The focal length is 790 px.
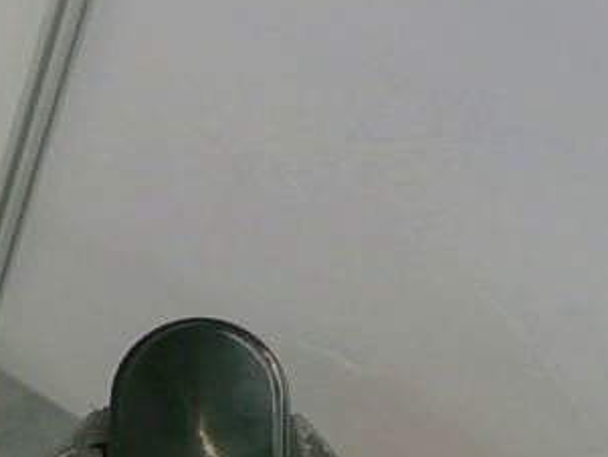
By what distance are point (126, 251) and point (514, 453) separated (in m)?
0.401

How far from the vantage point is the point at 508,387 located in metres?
0.681

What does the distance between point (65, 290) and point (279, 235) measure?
236mm

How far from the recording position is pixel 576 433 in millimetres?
669

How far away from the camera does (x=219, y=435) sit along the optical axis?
11.3 cm

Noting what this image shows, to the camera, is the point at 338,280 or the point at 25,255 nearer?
the point at 338,280

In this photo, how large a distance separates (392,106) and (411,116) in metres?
0.017

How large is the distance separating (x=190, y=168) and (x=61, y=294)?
0.635ft

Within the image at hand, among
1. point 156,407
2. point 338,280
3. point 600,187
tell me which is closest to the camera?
point 156,407

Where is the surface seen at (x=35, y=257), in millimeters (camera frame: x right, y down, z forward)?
(-276, 29, 793)

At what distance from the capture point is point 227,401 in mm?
115

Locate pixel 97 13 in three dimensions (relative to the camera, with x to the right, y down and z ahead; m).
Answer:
(-0.192, -0.199, 0.748)

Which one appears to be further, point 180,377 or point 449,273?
point 449,273

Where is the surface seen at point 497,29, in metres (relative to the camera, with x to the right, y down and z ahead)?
(0.148, -0.152, 0.659)

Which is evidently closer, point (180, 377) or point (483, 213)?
point (180, 377)

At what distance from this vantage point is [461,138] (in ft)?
2.207

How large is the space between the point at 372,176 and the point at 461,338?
0.515 ft

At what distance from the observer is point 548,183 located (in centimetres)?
65.8

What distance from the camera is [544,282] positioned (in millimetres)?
666

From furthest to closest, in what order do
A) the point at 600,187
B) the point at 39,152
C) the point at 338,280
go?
the point at 39,152 → the point at 338,280 → the point at 600,187

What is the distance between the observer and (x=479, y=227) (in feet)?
2.217

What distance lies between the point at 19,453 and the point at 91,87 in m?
0.348

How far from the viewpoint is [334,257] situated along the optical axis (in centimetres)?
71.0
